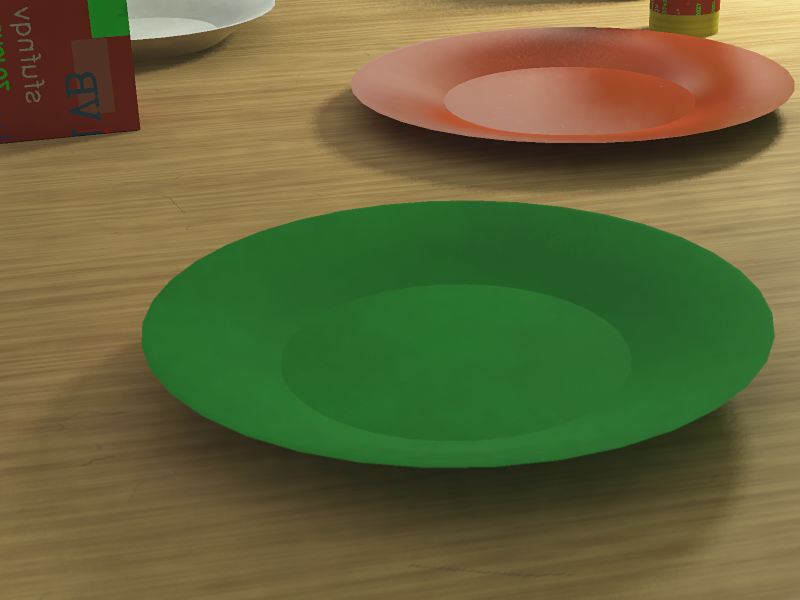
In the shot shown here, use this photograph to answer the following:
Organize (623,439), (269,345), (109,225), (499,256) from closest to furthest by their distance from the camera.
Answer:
(623,439) < (269,345) < (499,256) < (109,225)

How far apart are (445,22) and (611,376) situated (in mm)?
543

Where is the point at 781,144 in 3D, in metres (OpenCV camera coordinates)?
(0.189, -0.077, 0.684)

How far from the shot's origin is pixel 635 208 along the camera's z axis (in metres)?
0.607

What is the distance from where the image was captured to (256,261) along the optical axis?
0.518 metres

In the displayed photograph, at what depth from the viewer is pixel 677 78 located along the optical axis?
0.781 metres

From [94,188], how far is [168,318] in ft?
0.673

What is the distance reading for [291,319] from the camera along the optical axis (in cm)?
49.7

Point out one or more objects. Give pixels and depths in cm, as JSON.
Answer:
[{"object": "plate", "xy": [457, 334], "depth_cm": 48.5}]

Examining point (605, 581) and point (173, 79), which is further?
point (173, 79)

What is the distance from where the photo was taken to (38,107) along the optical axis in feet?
2.352

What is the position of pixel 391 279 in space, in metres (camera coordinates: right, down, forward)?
(-0.003, -0.008, 0.527)

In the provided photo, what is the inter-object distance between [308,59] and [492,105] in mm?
167

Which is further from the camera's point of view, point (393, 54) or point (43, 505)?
point (393, 54)

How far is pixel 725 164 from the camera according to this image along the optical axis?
65.8 centimetres

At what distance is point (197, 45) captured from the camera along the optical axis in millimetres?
880

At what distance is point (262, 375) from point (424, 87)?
13.77 inches

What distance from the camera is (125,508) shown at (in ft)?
1.297
